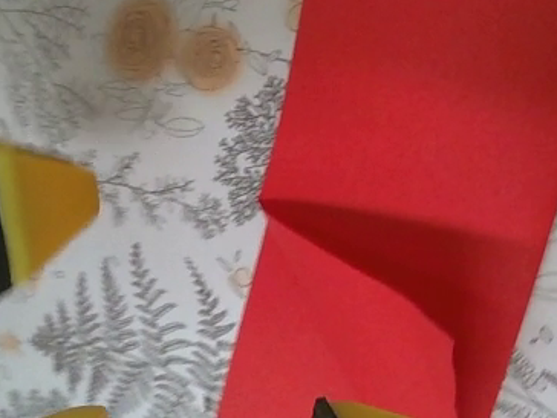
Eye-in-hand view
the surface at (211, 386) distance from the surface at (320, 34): 145 millimetres.
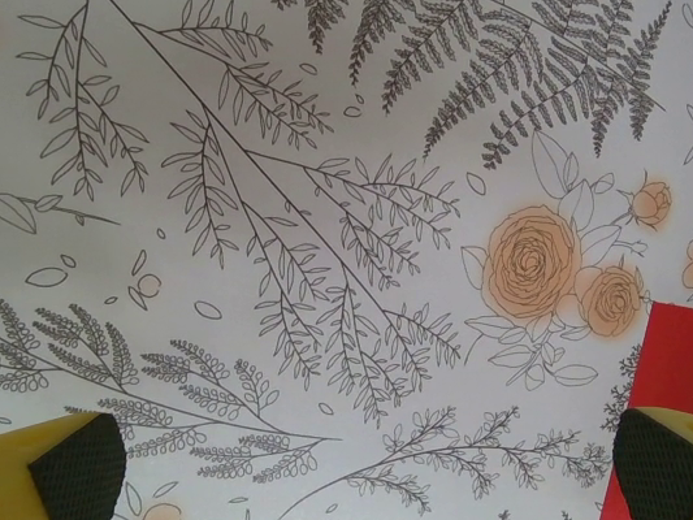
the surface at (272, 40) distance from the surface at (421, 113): 48 millimetres.
